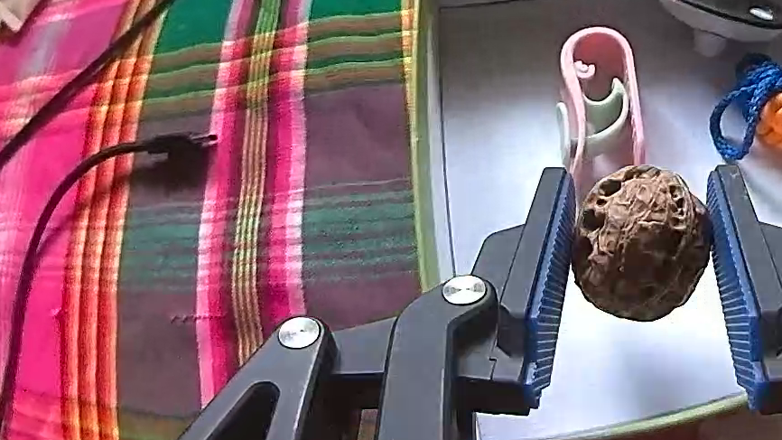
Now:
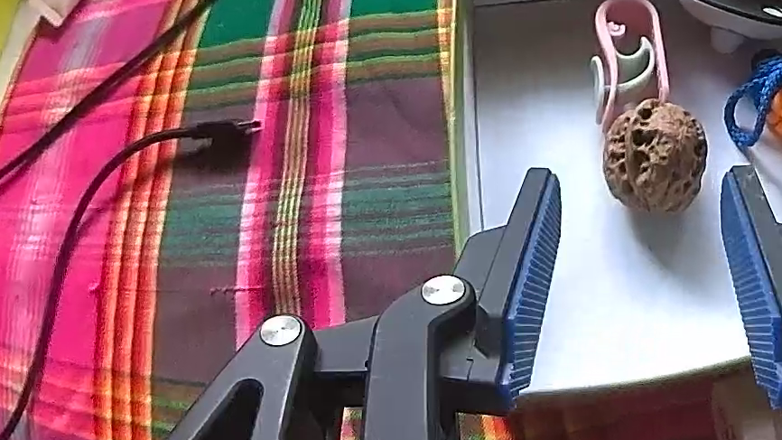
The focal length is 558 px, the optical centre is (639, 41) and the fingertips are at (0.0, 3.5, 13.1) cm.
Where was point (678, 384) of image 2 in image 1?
[667, 426]
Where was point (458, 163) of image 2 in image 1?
[422, 180]
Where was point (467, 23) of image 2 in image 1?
[431, 25]
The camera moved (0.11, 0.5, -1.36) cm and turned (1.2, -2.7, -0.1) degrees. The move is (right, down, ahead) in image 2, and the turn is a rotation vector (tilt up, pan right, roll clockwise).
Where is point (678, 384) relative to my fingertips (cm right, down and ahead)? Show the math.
Match in image 1: (667, 426)
Lens distortion: too large to triangulate
Depth by eye ≈ 12.5 cm
Right of the camera ≈ 1.0 cm
Down from the camera ≈ 8.9 cm
From the fingertips = (right, down, depth) - fingertips = (1.0, 8.9, 12.5) - (0.0, 3.5, 13.1) = (1.0, 5.4, -0.6) cm
Would closing now pinch that exact spot? no
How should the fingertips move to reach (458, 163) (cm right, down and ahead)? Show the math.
Match in image 1: (422, 180)
Lens distortion: too large to triangulate
Depth by eye ≈ 12.9 cm
Right of the camera ≈ -4.4 cm
Down from the camera ≈ 3.0 cm
From the fingertips = (right, down, depth) - fingertips = (-4.4, 3.0, 12.9) - (0.0, 3.5, 13.1) = (-4.4, -0.5, -0.2) cm
Would closing now pinch that exact spot? maybe
